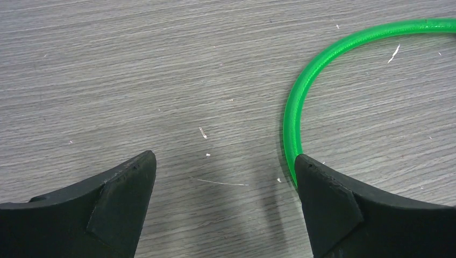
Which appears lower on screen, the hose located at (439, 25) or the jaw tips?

the jaw tips

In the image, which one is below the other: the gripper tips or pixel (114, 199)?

pixel (114, 199)

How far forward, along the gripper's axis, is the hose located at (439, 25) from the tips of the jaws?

around 12.2 centimeters

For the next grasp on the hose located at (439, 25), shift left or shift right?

right

